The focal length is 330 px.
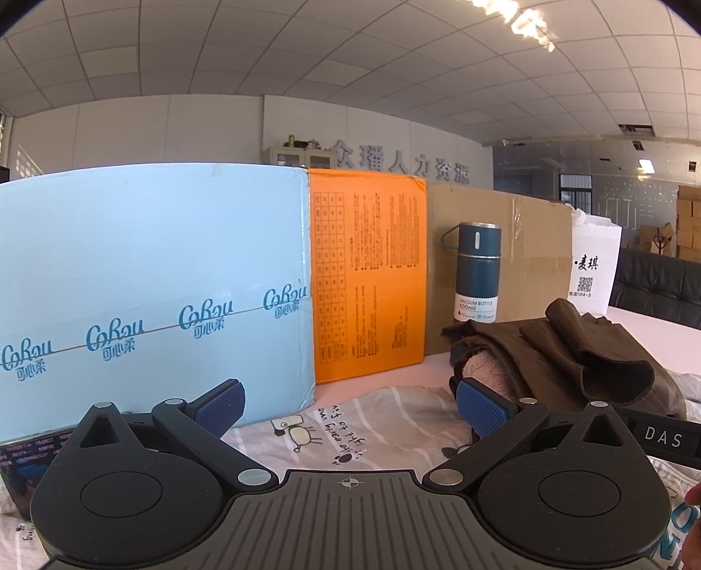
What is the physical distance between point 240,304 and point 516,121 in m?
5.226

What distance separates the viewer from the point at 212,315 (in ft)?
0.928

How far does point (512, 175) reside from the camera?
572.8cm

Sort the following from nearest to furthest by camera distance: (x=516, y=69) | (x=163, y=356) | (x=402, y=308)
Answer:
(x=163, y=356), (x=402, y=308), (x=516, y=69)

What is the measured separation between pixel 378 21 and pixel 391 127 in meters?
2.579

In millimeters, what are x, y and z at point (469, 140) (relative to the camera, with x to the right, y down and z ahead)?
(2208, -3016, 5304)

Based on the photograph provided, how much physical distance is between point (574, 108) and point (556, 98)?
38.6 centimetres

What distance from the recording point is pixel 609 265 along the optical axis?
26.77 inches

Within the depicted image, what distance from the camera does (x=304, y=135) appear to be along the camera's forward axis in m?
3.830

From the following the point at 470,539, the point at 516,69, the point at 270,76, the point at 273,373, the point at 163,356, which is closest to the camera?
the point at 470,539

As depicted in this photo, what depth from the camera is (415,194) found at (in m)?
0.452

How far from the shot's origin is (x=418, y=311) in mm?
493

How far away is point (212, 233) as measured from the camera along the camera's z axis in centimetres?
27.2

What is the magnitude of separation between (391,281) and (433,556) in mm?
430

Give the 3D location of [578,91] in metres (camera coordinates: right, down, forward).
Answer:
(2.599, -2.402, 2.481)

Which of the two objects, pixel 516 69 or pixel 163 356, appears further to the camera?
pixel 516 69

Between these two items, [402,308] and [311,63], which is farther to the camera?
[311,63]

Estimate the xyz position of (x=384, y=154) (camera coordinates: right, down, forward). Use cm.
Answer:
(48.0, -218.4, 449.5)

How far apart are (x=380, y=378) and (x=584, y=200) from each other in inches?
281.78

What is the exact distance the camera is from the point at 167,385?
258 millimetres

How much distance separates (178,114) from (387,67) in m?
2.460

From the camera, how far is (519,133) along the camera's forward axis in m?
4.437

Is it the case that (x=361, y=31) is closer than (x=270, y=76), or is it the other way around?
(x=361, y=31)
